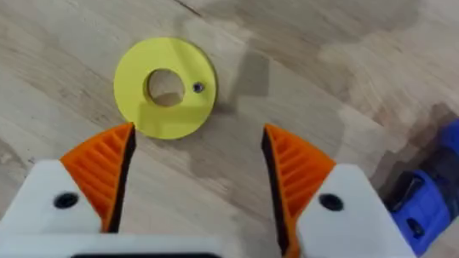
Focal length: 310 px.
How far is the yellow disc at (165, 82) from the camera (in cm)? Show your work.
Physical span ≈ 8.7 cm
Endpoints: (165, 37), (165, 138)
Apparent span = 138 − 37 = 101 px
Distance from the camera = focal length × physical span / apparent span = 310 × 8.7 / 101 = 26.7 cm
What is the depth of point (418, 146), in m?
0.269
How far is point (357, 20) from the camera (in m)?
0.249
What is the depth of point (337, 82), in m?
0.263
